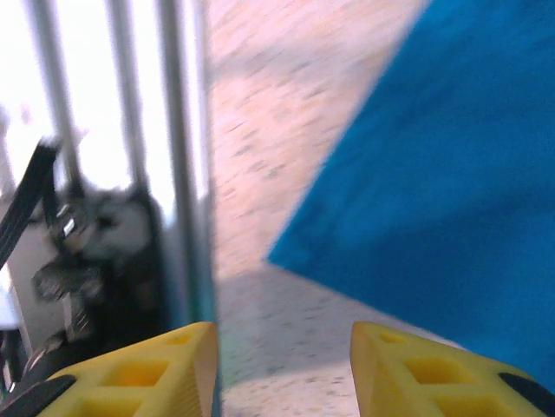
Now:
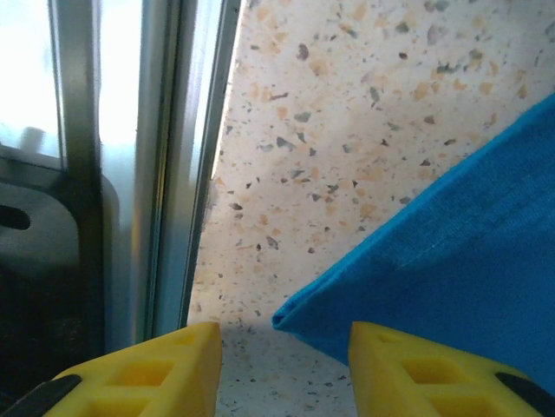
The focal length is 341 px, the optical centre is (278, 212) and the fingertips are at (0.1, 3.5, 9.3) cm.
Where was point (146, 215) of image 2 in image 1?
[180, 218]
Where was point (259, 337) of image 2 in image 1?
[267, 278]
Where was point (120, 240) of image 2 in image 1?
[167, 234]
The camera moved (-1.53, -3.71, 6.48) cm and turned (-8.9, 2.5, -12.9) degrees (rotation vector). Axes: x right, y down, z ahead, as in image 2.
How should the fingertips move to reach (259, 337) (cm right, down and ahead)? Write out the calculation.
Same point in image 1: (267, 278)
Lens distortion: small
Without the rotation = (267, 278) rotated by (8.9, -2.5, 12.9) degrees = (244, 219)
Shift in y = 219 - 337 = -118 px
Pixels from centre = 219 - 212 = 7 px
Depth = (focal length * move down - pixels from centre * move ahead) / shift = (341 * (-3.71) - 7 * 6.48) / (-118) = (-1265.11 - 45.36) / (-118) = -1310.47 / (-118) = 11.1 cm
Right of the camera = (x - centre x) * depth / focal length = (259 - 278) * 11.1 / 341 = -0.6 cm
Down from the camera = (y - centre y) * depth / focal length = (337 - 212) * 11.1 / 341 = 4.1 cm
From the fingertips = (right, down, depth) - fingertips = (-0.6, 4.1, 11.1) - (0.1, 3.5, 9.3) = (-0.7, 0.6, 1.8) cm
Between the fingers? maybe
